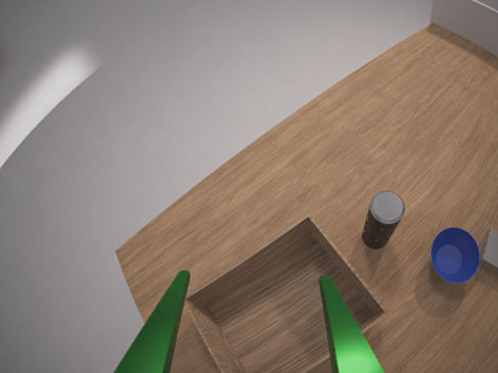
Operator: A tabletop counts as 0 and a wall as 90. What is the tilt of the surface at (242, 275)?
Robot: 90°
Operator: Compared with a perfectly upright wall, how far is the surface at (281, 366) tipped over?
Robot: 90°
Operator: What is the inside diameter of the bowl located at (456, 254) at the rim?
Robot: 10cm
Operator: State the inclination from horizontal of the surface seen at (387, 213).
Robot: 0°
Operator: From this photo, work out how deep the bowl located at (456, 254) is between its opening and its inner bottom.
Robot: 3cm
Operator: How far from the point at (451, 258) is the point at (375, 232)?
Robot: 18cm
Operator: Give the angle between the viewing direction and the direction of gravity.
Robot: 34°
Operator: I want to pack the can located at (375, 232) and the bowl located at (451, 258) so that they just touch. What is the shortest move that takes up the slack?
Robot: 8cm
